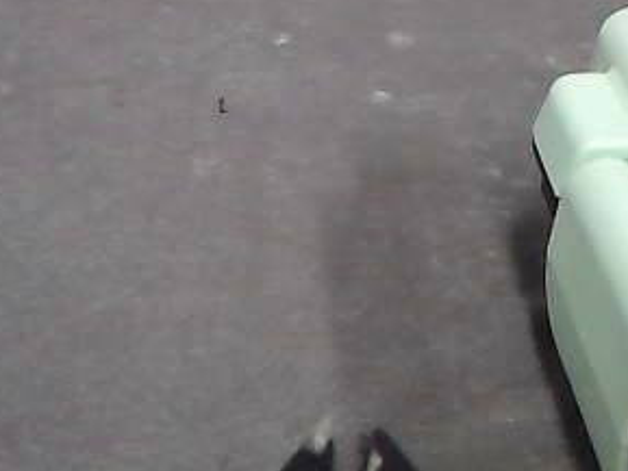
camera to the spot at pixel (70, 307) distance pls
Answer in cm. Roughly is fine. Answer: 33 cm
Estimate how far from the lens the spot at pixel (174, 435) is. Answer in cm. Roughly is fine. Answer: 28 cm
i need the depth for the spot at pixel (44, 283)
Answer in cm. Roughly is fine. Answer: 34 cm
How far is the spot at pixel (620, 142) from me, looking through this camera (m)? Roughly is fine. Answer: 0.27 m
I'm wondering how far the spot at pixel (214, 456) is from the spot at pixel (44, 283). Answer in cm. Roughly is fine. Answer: 10 cm
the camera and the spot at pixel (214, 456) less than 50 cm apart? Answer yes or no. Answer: Yes
